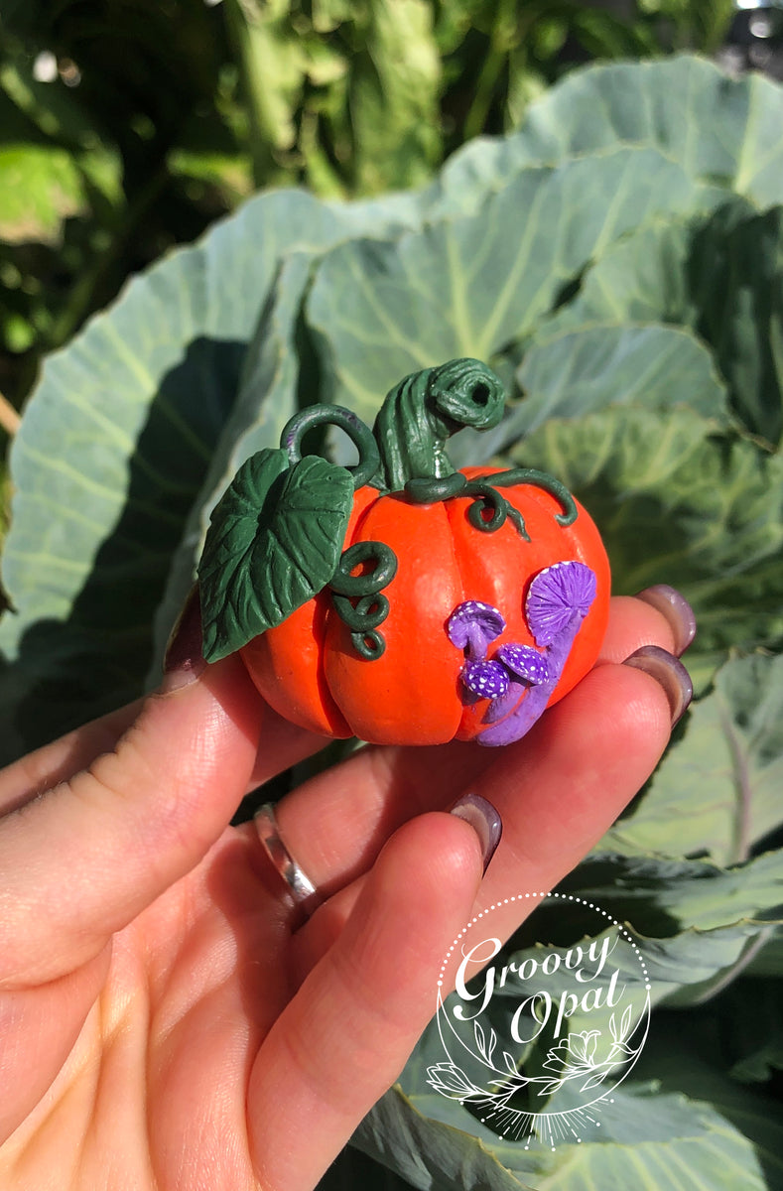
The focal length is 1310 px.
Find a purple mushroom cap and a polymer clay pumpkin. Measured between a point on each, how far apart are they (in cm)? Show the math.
Purple mushroom cap: pixel (558, 599), depth ≈ 16.2 cm
Polymer clay pumpkin: pixel (406, 578), depth ≈ 16.1 cm
Offset in the image plane ≈ 1.9 cm
Depth offset = 16.2 − 16.1 = 0.1 cm
Distance = √(offset in the image plane² + depth offset²) = √(1.9² + 0.1²) = 1.9 cm
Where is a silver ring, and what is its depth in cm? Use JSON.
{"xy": [285, 860], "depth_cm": 20.7}
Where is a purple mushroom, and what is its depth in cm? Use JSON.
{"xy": [515, 661], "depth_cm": 16.0}
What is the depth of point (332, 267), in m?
0.244
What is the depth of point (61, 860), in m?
0.169
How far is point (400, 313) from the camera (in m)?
0.249
